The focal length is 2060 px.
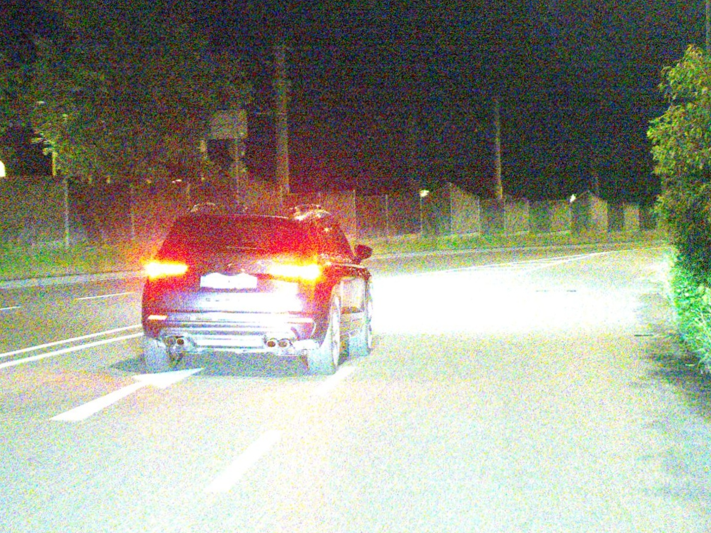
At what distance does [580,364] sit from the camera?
855 inches

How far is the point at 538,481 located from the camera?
1200cm

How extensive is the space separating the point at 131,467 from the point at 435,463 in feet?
6.16

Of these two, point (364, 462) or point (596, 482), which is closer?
point (596, 482)

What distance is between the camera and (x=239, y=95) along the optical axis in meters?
52.4

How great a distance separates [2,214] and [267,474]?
3321cm

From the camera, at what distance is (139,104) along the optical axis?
5304cm

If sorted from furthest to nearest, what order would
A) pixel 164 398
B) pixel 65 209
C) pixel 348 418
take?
pixel 65 209 > pixel 164 398 > pixel 348 418

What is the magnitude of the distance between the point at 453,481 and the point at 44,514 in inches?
104

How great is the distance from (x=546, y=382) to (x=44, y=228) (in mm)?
28835

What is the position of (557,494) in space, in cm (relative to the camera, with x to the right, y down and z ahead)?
(113, 127, 1153)

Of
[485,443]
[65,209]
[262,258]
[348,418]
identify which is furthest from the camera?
[65,209]

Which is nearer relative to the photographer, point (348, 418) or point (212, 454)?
point (212, 454)

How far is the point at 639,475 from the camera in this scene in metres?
12.4

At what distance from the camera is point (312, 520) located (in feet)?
33.8

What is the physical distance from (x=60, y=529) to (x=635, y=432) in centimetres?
611

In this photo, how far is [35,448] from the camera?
1318 cm

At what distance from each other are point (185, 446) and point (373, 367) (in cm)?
728

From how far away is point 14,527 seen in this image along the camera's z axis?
1005 centimetres

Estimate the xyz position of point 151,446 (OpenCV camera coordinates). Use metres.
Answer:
(-1.32, 1.16, 13.43)

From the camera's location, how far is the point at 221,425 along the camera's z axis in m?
14.8

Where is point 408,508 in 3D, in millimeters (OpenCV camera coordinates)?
(281, 1269, 10891)

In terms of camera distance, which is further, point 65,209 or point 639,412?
point 65,209
